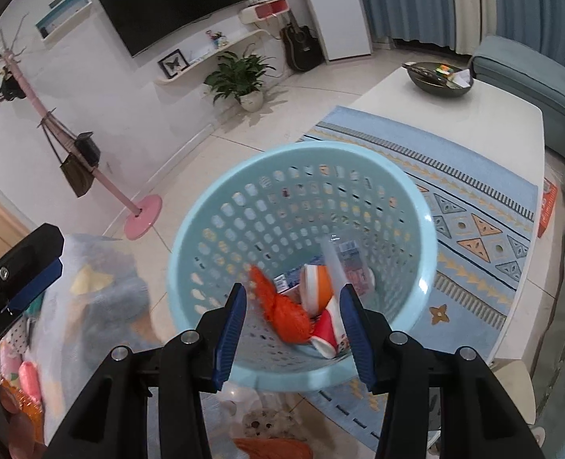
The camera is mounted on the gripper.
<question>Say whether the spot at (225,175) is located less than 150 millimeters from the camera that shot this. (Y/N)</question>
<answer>N.</answer>
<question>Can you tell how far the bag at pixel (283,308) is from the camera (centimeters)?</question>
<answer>34 centimeters.</answer>
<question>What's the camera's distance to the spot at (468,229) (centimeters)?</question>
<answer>39 centimeters.</answer>
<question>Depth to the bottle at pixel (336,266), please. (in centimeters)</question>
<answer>32 centimeters.</answer>
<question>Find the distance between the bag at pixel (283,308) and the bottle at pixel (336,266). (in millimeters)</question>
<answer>97 millimeters.</answer>
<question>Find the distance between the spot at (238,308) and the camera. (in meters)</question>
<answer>0.10 meters.</answer>
